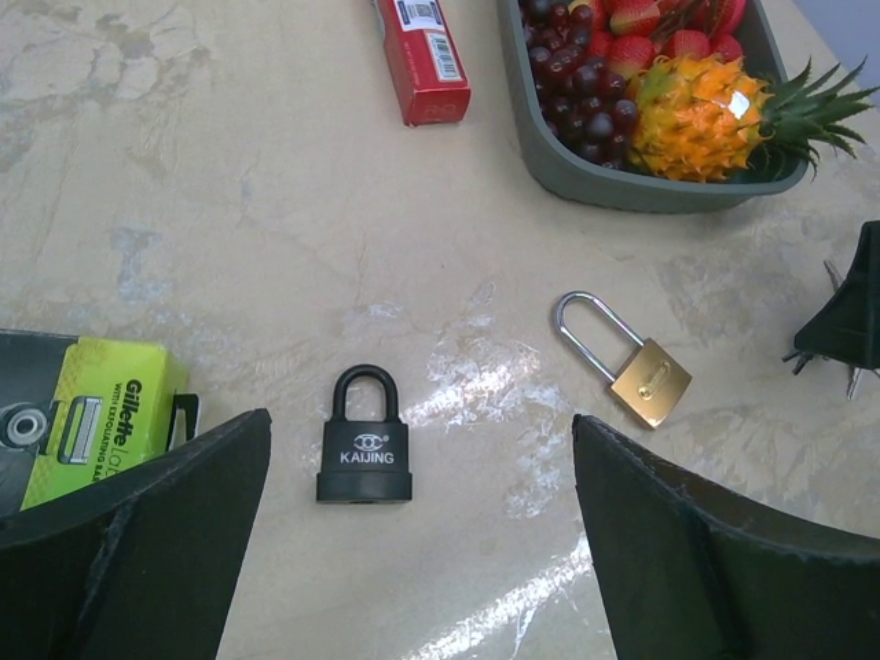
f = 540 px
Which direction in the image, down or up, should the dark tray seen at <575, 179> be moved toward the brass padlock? Down.
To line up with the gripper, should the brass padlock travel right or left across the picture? Left.
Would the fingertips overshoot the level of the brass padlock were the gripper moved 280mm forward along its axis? Yes.
